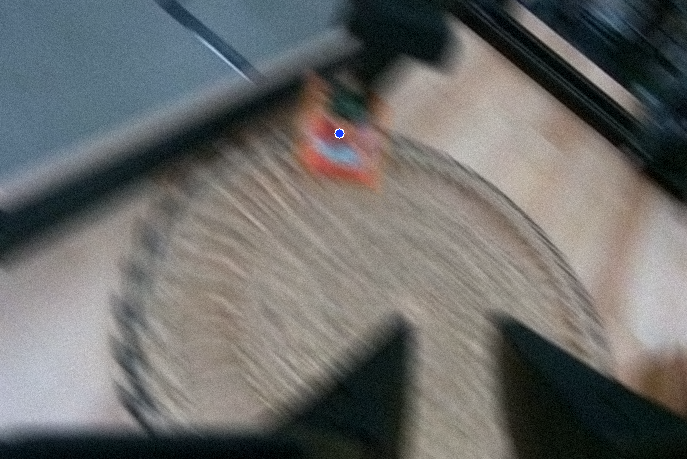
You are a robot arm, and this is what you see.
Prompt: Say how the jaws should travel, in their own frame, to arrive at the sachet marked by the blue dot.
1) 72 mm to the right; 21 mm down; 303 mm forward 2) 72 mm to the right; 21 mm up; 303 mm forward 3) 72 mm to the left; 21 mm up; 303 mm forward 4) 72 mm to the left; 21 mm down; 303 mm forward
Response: 3)

